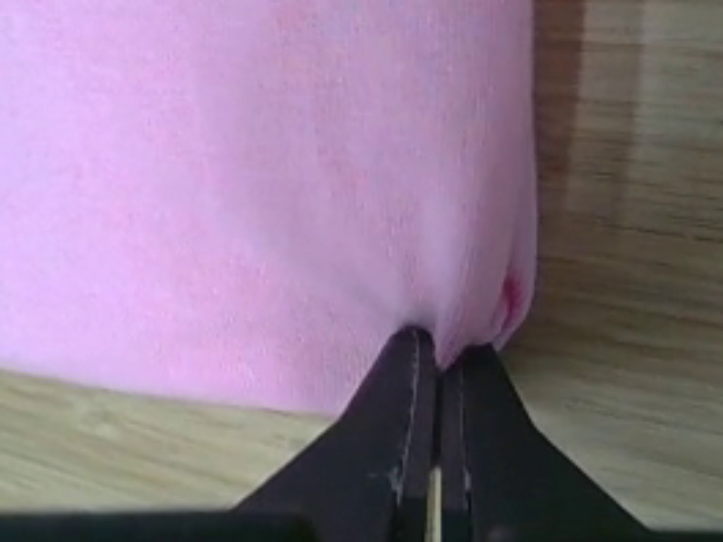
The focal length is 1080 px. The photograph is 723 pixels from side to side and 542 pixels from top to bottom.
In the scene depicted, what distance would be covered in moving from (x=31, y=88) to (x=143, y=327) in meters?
0.040

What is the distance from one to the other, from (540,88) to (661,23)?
1.8 cm

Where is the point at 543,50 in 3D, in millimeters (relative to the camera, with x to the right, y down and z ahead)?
(22, -27, 128)

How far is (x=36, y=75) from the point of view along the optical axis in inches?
6.46

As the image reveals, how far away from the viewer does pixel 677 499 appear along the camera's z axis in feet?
0.465

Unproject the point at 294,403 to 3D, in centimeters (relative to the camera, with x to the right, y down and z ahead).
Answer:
(-1.0, 2.0, 16.5)

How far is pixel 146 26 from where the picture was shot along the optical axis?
14.8 centimetres

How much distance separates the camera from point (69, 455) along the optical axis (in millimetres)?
218

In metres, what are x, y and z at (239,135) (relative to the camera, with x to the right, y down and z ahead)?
(-0.016, -0.018, 0.147)

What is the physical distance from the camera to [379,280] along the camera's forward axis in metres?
0.144

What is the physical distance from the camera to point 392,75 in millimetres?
130

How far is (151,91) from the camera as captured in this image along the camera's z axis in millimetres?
153

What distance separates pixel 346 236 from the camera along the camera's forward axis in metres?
0.144

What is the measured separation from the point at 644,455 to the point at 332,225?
0.052 metres

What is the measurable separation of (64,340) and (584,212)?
9.6cm

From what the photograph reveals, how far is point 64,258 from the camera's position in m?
0.177

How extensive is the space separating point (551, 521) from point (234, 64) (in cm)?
8.3
